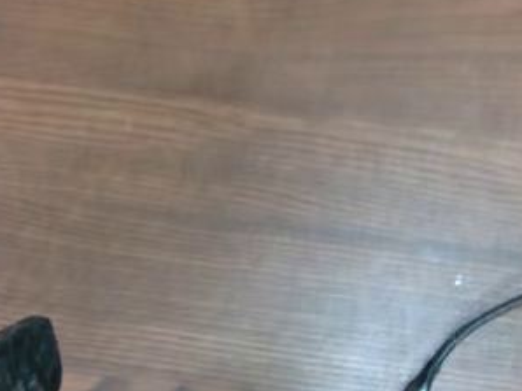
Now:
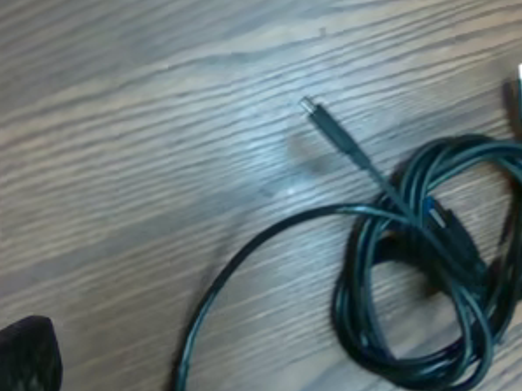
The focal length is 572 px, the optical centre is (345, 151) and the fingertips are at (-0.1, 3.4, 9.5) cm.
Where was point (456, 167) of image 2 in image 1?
out of view
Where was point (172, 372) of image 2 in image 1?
[424, 368]
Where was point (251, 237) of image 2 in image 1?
out of view
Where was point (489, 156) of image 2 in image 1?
out of view
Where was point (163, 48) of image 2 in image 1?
[508, 132]
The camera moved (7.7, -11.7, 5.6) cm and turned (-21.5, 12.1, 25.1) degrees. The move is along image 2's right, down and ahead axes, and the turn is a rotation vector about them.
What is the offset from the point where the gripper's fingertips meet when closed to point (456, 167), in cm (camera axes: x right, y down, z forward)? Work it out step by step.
Same point in image 1: out of view, so can't triangulate
Depth by eye ≈ 27.7 cm
Right of the camera = (x − centre x) × depth ÷ focal length = (456 − 345) × 27.7 ÷ 572 = 5.4 cm
Down from the camera = (y − centre y) × depth ÷ focal length = (167 − 151) × 27.7 ÷ 572 = 0.8 cm
Offset = (right, down, depth) − fingertips = (5.4, 0.8, 27.7) − (-0.1, 3.4, 9.5) = (5.5, -2.6, 18.2) cm
Would closing now pinch that exact spot? no
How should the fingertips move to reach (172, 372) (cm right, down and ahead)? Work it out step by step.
Same point in image 1: (424, 368)
Lens distortion: small
With the camera's turn undone = (424, 368) rotated by (21.5, -12.1, -25.1) degrees = (337, 124)
Shift in y = 124 − 372 = -248 px
Pixels from centre = 124 − 151 = -27 px
Depth = (focal length × move down − pixels from centre × move ahead) ÷ shift = (572 × (-11.7) − (-27) × 5.6) ÷ (-248) = (-6692.4 − (-151.2)) ÷ (-248) = -6541.2 ÷ (-248) = 26.4 cm
Right of the camera = (x − centre x) × depth ÷ focal length = (172 − 345) × 26.4 ÷ 572 = -8.0 cm
Down from the camera = (y − centre y) × depth ÷ focal length = (372 − 151) × 26.4 ÷ 572 = 10.2 cm
Offset = (right, down, depth) − fingertips = (-8.0, 10.2, 26.4) − (-0.1, 3.4, 9.5) = (-7.9, 6.8, 16.9) cm
Would closing now pinch that exact spot? no
